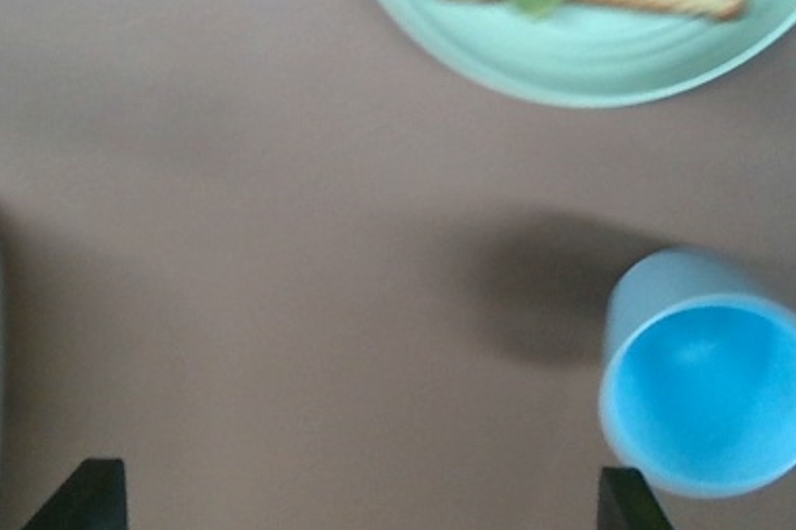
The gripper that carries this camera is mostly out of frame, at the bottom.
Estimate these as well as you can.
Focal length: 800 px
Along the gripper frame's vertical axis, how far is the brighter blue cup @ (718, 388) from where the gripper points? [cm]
down 3.0 centimetres
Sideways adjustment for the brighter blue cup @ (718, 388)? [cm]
right 13.9 centimetres
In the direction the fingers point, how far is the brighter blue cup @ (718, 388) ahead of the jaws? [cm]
around 17.2 centimetres
